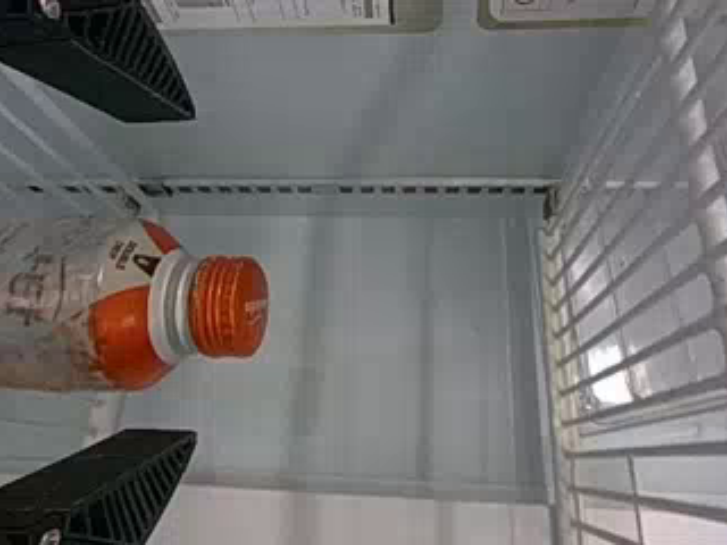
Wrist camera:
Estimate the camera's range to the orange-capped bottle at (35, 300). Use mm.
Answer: 163 mm
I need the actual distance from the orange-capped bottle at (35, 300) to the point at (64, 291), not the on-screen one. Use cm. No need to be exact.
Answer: 1 cm
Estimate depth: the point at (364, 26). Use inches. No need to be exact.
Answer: 8 in
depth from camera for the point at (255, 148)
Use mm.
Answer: 300 mm
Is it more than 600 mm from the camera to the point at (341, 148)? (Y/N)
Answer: N
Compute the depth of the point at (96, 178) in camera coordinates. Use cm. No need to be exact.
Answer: 30 cm
